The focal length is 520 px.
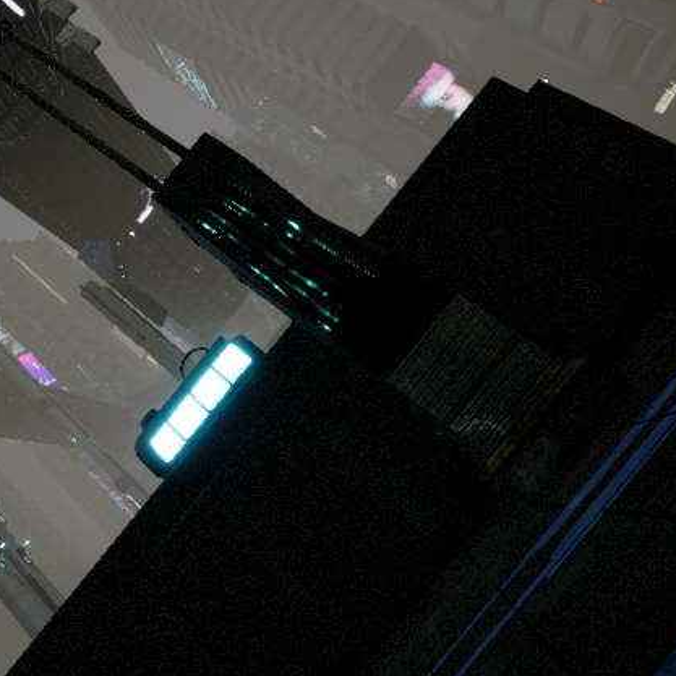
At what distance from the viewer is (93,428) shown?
50.8m

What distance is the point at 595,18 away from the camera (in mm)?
75966

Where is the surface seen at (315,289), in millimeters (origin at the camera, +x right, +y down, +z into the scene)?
(-184, -316, 3665)

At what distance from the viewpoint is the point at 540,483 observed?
106 inches

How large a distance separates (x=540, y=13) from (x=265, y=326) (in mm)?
57665

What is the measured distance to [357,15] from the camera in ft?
222

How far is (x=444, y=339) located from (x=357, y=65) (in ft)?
229

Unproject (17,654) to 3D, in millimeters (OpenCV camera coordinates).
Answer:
(-40090, 39449, 56456)

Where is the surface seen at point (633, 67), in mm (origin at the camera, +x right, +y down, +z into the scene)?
(37738, -34676, 77706)

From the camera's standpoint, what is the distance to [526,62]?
87222mm

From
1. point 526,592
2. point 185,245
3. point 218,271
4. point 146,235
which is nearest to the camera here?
point 526,592

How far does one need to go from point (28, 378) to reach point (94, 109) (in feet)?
88.9

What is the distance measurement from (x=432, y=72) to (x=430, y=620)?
76.2 meters

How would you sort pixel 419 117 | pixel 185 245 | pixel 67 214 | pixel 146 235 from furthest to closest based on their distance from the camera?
pixel 419 117
pixel 185 245
pixel 146 235
pixel 67 214

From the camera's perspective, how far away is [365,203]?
2576 inches

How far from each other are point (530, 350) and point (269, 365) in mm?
1942

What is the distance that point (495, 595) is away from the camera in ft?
6.54

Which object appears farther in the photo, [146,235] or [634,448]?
[146,235]

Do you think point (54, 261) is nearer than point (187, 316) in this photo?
No

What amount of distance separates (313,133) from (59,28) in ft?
171

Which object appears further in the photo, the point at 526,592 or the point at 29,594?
the point at 29,594

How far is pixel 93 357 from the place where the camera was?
63570 millimetres

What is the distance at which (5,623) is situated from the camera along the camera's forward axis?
57.7 metres
